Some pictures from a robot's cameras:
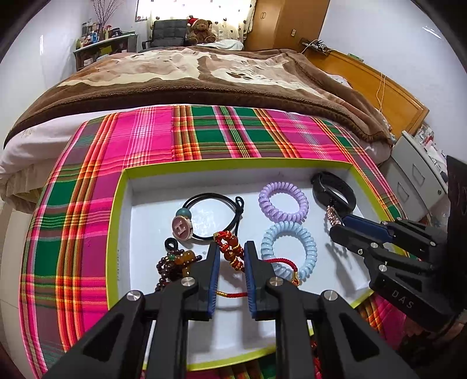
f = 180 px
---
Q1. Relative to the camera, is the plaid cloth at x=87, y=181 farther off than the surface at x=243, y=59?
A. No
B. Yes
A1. A

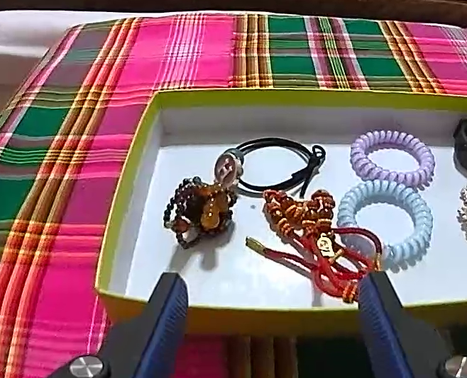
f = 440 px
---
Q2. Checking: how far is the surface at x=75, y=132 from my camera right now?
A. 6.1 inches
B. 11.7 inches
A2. B

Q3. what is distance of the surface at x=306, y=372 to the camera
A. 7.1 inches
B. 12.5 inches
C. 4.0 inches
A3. A

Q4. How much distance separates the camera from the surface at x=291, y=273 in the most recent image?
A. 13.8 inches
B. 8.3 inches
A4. B

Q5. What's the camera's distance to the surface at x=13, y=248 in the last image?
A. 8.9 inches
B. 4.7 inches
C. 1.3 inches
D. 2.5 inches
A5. A

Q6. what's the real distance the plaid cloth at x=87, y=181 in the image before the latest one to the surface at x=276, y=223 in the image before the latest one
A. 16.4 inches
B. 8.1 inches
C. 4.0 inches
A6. B

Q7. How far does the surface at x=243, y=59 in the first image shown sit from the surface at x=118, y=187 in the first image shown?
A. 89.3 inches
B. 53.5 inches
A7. B

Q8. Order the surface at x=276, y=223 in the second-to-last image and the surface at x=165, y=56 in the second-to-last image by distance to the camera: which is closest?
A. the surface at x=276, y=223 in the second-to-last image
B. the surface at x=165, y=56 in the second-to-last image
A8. A

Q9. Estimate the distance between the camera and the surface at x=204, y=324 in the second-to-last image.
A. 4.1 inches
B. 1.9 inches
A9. A

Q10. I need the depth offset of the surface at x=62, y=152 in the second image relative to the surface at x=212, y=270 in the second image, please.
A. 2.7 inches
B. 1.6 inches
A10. A

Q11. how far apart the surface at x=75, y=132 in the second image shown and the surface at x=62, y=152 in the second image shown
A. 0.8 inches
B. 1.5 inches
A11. A

